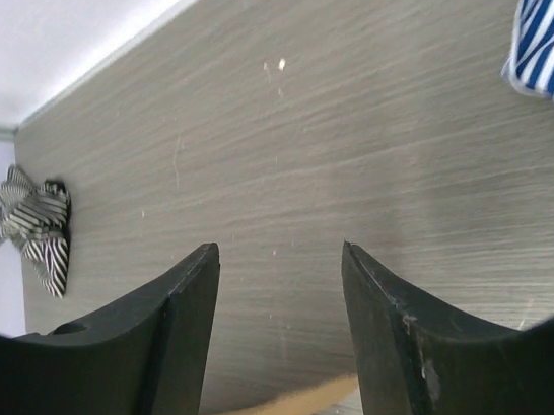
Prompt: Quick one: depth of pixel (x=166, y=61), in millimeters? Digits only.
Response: 449

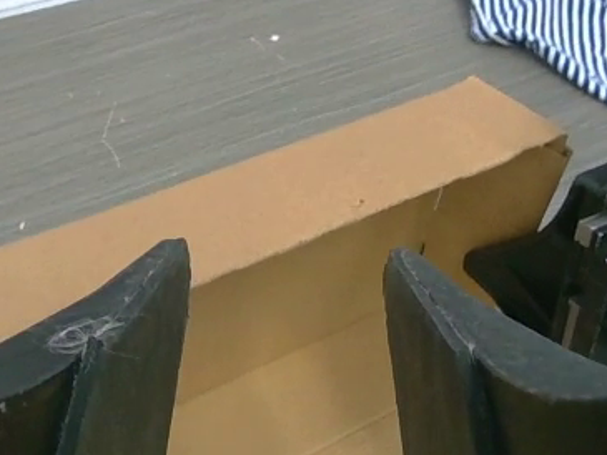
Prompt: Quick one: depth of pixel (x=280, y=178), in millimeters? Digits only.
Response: 250

